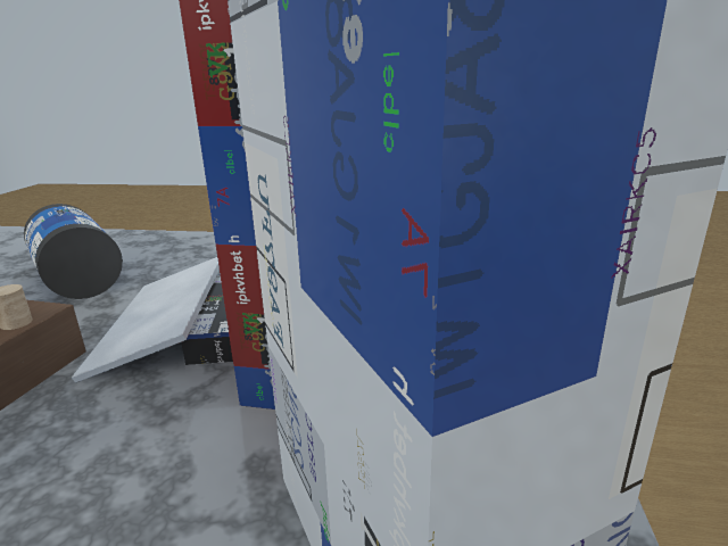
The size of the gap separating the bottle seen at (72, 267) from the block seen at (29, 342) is 6.0 centimeters.
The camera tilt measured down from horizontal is 23 deg.
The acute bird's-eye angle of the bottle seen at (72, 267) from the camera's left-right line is 52 deg.
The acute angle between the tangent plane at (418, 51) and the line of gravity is 0 deg.
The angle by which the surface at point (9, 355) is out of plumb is 0 deg.
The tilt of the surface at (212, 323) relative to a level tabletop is 0 deg.
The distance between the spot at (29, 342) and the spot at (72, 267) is 12.5 centimeters.
